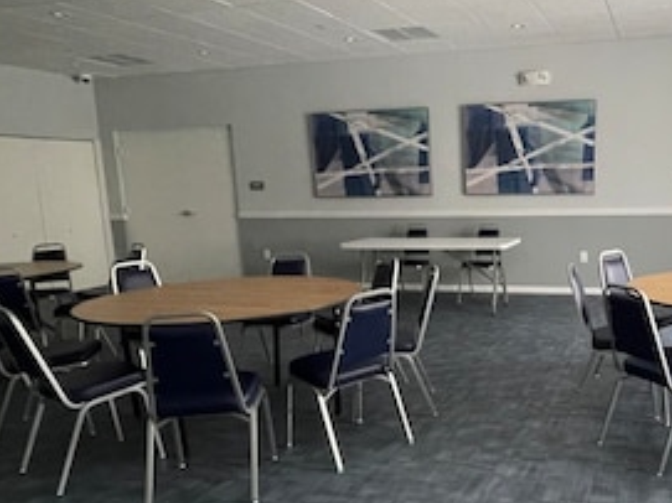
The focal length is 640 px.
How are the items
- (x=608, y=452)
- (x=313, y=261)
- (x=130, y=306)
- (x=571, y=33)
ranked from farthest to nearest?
(x=313, y=261)
(x=571, y=33)
(x=130, y=306)
(x=608, y=452)

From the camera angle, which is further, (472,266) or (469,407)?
(472,266)

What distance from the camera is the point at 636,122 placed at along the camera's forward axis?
22.1 ft

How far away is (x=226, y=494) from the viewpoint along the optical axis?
3.10 m

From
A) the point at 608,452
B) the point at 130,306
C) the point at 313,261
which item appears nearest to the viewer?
the point at 608,452

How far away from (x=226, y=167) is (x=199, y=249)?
1238 mm

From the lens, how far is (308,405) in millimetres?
4226

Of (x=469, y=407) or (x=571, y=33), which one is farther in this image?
(x=571, y=33)

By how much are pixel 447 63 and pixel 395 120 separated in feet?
3.10

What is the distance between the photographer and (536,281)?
7492mm

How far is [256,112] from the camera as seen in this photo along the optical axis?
9016 mm

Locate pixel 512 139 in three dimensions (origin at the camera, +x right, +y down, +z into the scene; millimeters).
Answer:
(2121, -1340, 7420)

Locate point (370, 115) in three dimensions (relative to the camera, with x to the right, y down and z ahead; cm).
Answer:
(52, -169, 825)

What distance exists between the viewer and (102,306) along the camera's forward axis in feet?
12.6

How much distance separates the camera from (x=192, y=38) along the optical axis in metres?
7.34

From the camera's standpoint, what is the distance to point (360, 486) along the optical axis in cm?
297

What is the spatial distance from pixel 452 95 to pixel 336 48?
4.67ft

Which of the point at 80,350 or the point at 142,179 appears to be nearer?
the point at 80,350

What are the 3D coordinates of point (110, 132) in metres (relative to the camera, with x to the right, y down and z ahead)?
(-2.89, -1.60, 10.05)

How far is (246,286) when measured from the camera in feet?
14.2

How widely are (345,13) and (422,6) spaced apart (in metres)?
0.75

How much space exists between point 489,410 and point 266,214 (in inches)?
231

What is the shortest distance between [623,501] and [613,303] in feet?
3.12
